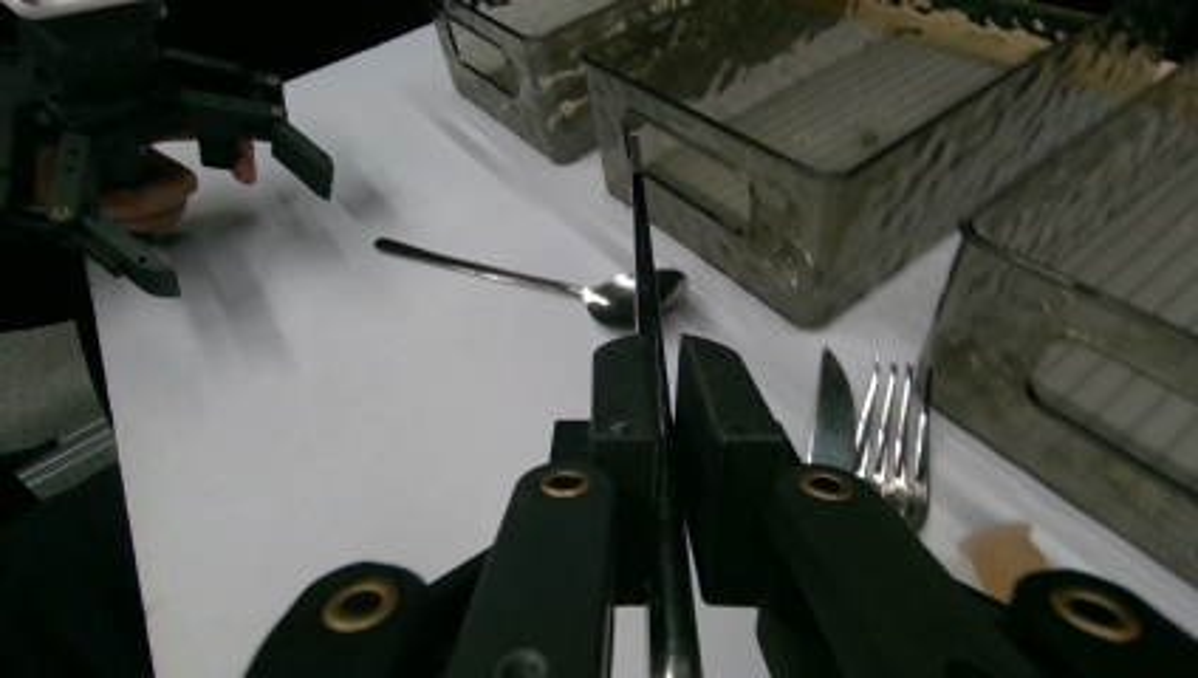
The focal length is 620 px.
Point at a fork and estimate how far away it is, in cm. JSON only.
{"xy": [891, 425], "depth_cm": 21.9}
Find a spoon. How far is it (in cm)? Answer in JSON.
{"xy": [608, 300], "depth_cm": 26.8}
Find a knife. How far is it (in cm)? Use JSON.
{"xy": [829, 444], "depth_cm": 21.6}
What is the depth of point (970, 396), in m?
0.203
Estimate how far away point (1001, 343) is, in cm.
18.2
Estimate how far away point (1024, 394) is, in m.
0.185
